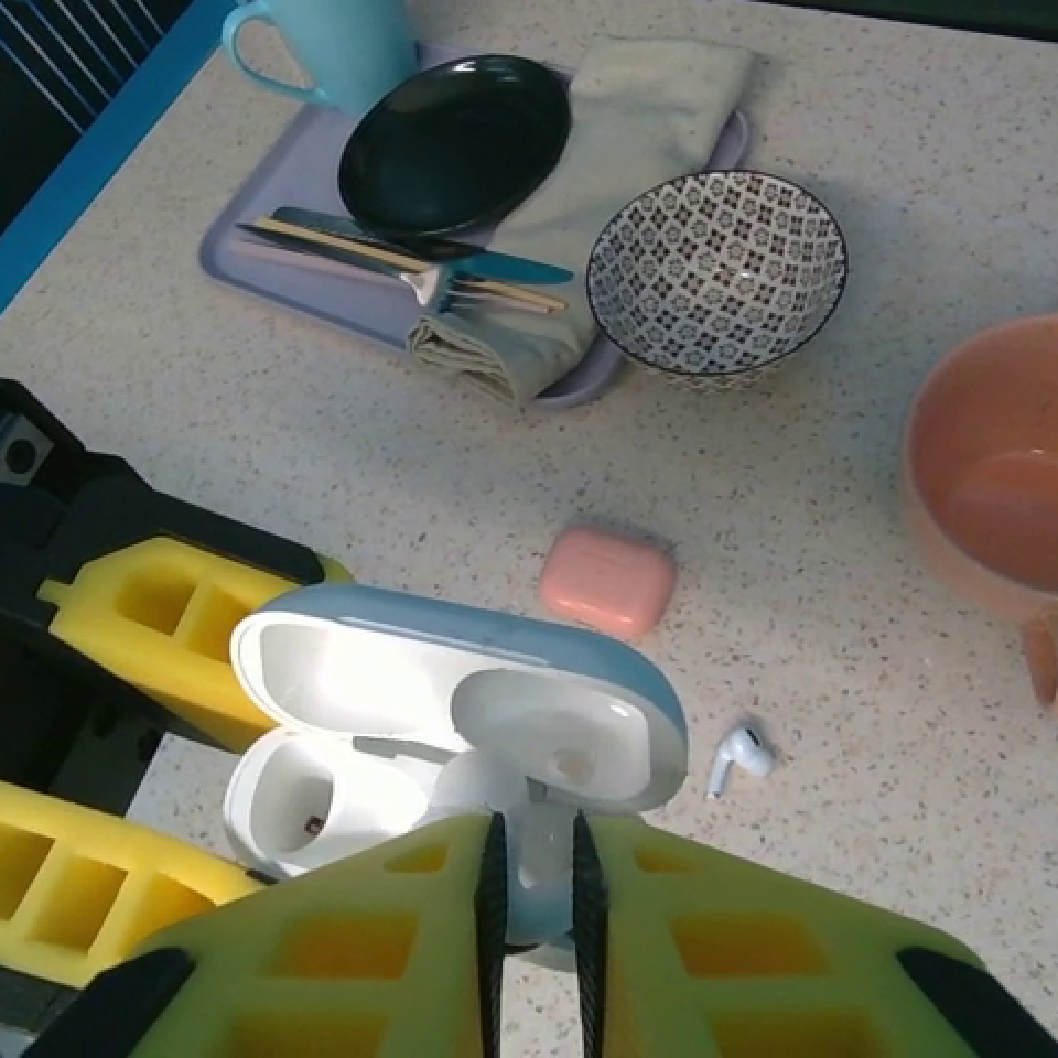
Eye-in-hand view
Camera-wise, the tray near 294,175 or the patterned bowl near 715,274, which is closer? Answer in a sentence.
Depth-wise, of the tray near 294,175 and the patterned bowl near 715,274, the nearer is the patterned bowl.

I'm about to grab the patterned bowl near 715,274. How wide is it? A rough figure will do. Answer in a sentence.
A gripper closing on the patterned bowl near 715,274 needs an opening of about 4 inches.

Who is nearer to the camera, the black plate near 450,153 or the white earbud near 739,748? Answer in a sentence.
For the black plate near 450,153 versus the white earbud near 739,748, closer to the camera is the white earbud.

